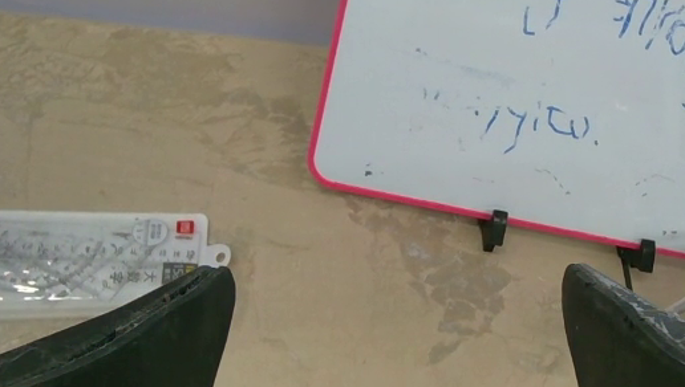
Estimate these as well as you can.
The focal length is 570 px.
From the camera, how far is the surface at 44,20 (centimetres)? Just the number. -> 55.1
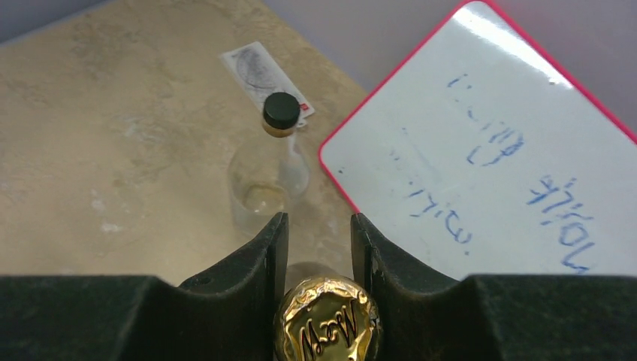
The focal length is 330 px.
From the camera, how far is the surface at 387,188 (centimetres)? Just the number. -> 45.4
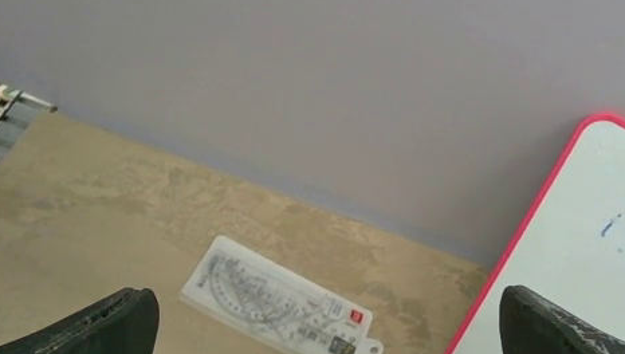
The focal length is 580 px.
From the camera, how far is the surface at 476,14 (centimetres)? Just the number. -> 44.8
